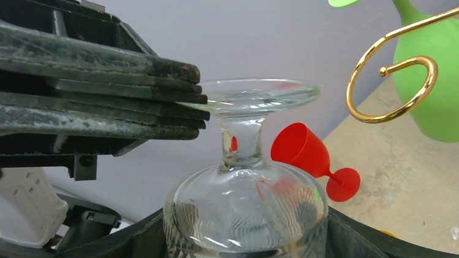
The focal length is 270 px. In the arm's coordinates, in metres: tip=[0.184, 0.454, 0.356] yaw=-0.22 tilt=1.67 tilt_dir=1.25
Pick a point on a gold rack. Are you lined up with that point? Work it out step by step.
Gold rack: at (423, 61)
Where the gripper would land, going straight down: (245, 216)
Offset right in the picture ~ 0.113 m
Offset up in the picture ~ 0.018 m
Picture right, in the arm's axes = (cos(yaw), sin(yaw)) = (cos(-0.22), sin(-0.22)) = (0.976, -0.218)
Picture up, in the arm's axes = (-sin(yaw), cos(yaw)) = (0.218, 0.976)
Move = offset right * picture right + offset up * picture up = 0.113 * (0.976, -0.218) + 0.018 * (0.218, 0.976) = (0.114, -0.007) m
New position = tip + move = (0.184, 0.454) + (0.114, -0.007) = (0.298, 0.447) m
Distance to move = sqrt(0.114**2 + (-0.007)**2) = 0.114 m
Lined up (within 0.02 m)? 0.114 >= 0.02, so no
